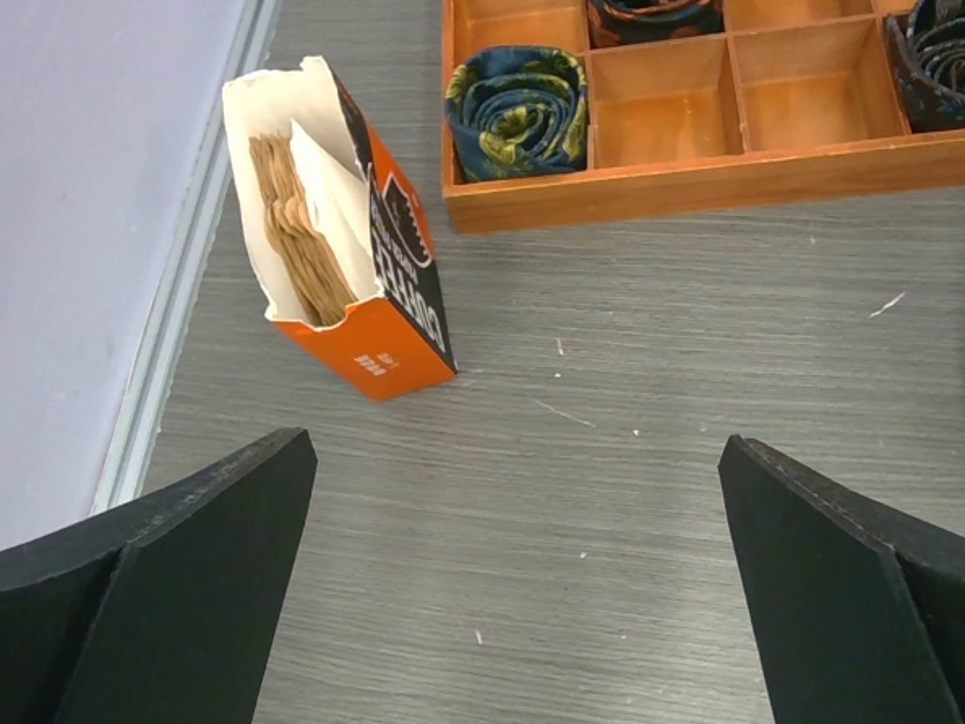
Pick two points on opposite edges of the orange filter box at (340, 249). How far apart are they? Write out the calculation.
Actual span ≈ 17.3 cm
Endpoints: (288, 70), (384, 398)
Apparent span = √((384 - 288)² + (398 - 70)²) = 342 px
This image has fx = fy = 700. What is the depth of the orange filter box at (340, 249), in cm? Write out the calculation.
Distance = focal length × actual span / apparent span = 700 × 17.3 / 342 = 35.4 cm
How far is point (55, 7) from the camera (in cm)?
41.1
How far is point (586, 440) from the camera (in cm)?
39.3
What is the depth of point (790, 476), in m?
0.115
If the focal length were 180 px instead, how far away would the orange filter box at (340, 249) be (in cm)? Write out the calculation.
Distance = focal length × actual span / apparent span = 180 × 17.3 / 342 = 9.1 cm
